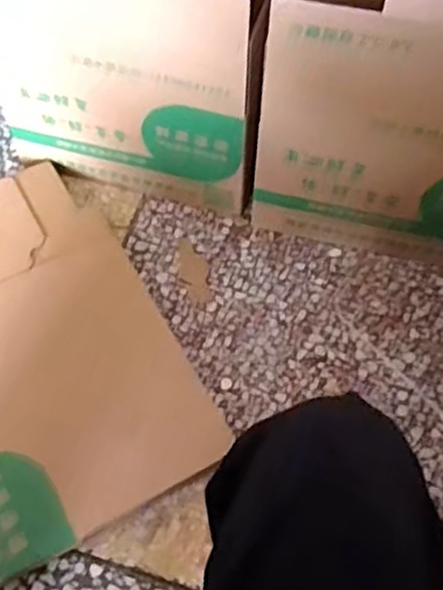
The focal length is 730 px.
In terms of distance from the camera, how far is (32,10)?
906mm

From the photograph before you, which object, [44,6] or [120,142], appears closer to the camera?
[44,6]

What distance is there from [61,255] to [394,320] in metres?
0.49

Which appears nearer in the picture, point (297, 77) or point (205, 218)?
point (297, 77)

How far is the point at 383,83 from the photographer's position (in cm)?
82.9

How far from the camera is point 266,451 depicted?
1.569ft

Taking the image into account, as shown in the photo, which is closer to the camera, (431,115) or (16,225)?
(431,115)

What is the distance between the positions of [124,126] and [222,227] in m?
0.22

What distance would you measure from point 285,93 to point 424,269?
373mm

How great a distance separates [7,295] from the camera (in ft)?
3.27

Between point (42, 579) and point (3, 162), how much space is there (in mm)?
662

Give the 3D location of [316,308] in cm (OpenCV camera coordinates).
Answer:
(13.7, 1.8, 105.9)

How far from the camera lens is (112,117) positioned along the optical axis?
102.5cm

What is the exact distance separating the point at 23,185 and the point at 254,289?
39.8cm

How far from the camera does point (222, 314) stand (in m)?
1.05

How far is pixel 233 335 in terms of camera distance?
103.1 centimetres

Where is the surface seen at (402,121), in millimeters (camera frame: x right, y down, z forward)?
(215, -206, 869)

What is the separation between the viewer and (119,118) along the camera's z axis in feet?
3.36

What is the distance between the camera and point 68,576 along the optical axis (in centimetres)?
86.5

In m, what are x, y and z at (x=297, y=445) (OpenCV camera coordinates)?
(0.048, 0.095, 0.467)

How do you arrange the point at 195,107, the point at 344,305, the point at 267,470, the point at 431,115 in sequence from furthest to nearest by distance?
the point at 344,305
the point at 195,107
the point at 431,115
the point at 267,470

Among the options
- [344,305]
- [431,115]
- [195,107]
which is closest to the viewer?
[431,115]

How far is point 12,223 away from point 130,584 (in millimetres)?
538
